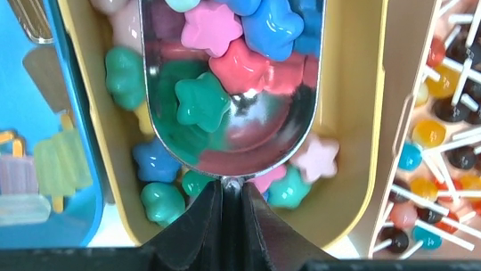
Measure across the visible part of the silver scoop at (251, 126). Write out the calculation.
Real size ≈ 5.6 cm
Edge pixels: (158, 136), (312, 121)
Size in pixels = √((312 - 158)² + (136 - 121)²) = 155 px
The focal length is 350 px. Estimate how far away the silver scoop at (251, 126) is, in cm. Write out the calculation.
Depth = focal length × real size / size in pixels = 350 × 5.6 / 155 = 12.6 cm
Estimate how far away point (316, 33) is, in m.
0.121
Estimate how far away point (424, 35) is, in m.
0.120
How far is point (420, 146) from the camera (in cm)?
17.3
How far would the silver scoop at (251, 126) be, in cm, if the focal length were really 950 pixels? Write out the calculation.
Depth = focal length × real size / size in pixels = 950 × 5.6 / 155 = 34.3 cm
